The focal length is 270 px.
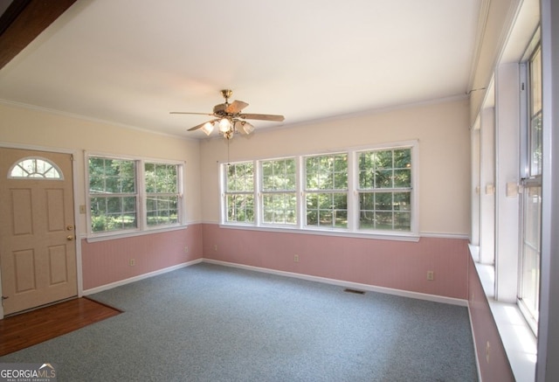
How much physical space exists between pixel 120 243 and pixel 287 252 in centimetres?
272

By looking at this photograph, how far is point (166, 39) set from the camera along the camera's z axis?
2064 mm

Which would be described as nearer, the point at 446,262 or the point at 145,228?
the point at 446,262

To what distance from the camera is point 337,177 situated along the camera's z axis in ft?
14.1

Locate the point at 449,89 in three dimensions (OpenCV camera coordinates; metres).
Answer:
(1.95, -1.16, 3.15)

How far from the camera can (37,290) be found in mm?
3539

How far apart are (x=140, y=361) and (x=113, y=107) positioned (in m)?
3.03

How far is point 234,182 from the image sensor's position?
548 cm

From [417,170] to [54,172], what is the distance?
191 inches

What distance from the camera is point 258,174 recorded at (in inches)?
200

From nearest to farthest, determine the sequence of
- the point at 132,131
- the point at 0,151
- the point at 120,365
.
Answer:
the point at 120,365, the point at 0,151, the point at 132,131

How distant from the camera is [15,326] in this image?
10.1 ft

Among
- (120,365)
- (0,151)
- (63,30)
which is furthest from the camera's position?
(0,151)

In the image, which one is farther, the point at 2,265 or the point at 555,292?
the point at 2,265

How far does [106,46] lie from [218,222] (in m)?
3.86

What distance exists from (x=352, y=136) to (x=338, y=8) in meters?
2.47

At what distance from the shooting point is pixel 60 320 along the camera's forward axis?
10.6ft

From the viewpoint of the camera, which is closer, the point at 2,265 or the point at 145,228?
the point at 2,265

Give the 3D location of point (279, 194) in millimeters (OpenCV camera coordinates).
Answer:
(-8, 62, 4898)

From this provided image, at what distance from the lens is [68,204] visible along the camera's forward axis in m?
3.82

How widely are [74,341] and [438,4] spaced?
419 cm

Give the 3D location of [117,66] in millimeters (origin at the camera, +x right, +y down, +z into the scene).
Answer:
(-1464, -1120, 2477)

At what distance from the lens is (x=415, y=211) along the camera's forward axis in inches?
144
